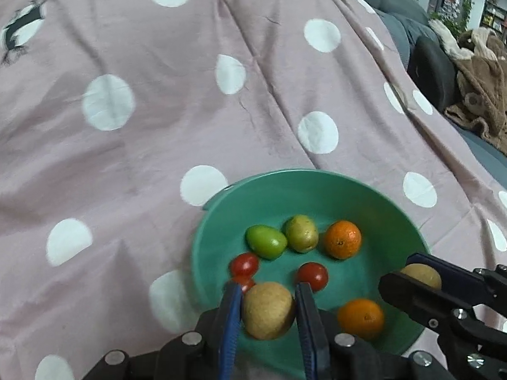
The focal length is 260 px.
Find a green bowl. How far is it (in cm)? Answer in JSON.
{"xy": [388, 202], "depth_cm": 24.4}
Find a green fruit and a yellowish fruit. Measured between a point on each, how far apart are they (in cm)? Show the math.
Green fruit: at (266, 241), depth ≈ 26.7 cm
Yellowish fruit: at (302, 233), depth ≈ 27.4 cm
Difference in the image plane ≈ 3.9 cm
Depth difference = 27.4 - 26.7 = 0.7 cm
Total distance = √(difference in the image plane² + depth difference²) = √(3.9² + 0.7²) = 4.0 cm
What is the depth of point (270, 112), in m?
0.384
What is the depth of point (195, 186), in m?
0.350
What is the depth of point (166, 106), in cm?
30.3
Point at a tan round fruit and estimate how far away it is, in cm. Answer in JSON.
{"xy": [268, 315], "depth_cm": 10.4}
